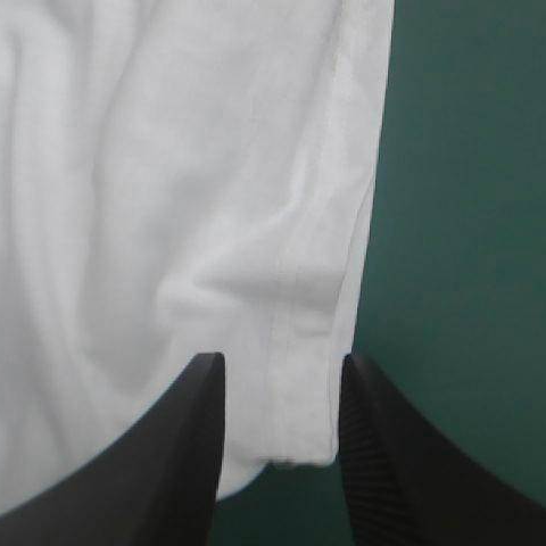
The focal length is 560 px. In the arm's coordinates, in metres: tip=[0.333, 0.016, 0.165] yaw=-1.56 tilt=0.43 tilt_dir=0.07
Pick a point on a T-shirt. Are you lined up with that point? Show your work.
T-shirt: pixel (120, 229)
Where the gripper would land: (284, 350)
Gap right in the image ≈ -0.060 m
Gap up in the image ≈ 0.043 m
Image right, in the arm's axes = (cos(yaw), sin(yaw)) = (cos(-1.56), sin(-1.56)) = (0.011, -1.000)
Image up, in the arm's axes = (-sin(yaw), cos(yaw)) = (1.000, 0.011)
Move = gap right * image right + gap up * image up = -0.060 * (0.011, -1.000) + 0.043 * (1.000, 0.011) = (0.042, 0.060) m
Target = tip + move = (0.333, 0.016) + (0.042, 0.060) = (0.375, 0.076) m
Length of the move = sqrt(0.042^2 + 0.060^2) = 0.073 m
Lined up (within 0.02 m)? 0.073 >= 0.02, so no
